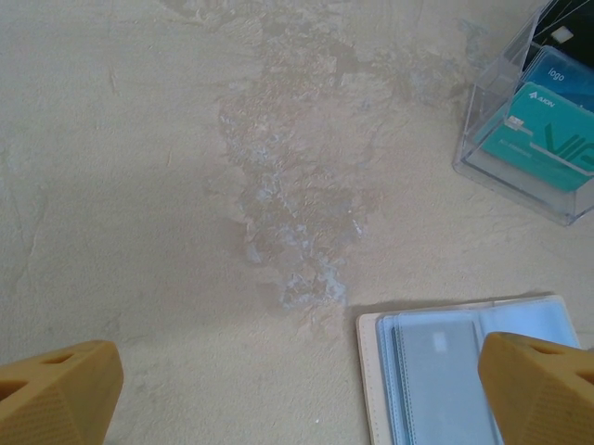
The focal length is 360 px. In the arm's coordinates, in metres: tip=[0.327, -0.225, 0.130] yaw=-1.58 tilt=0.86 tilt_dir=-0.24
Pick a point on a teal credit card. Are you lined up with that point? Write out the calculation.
Teal credit card: at (545, 136)
Spot straight below the gripper: (242, 357)
Error right in the image ≈ 0.205 m
Error up in the image ≈ 0.151 m
Image right, in the arm's axes = (cos(yaw), sin(yaw)) = (cos(-1.58), sin(-1.58)) = (-0.009, -1.000)
Image up, in the arm's axes = (-sin(yaw), cos(yaw)) = (1.000, -0.009)
Move = error right * image right + error up * image up = 0.205 * (-0.009, -1.000) + 0.151 * (1.000, -0.009) = (0.149, -0.206) m
Target = tip + move = (0.327, -0.225) + (0.149, -0.206) = (0.476, -0.431) m
Distance to move = sqrt(0.149^2 + (-0.206)^2) = 0.254 m
Lined up (within 0.02 m)? 0.254 >= 0.02, so no
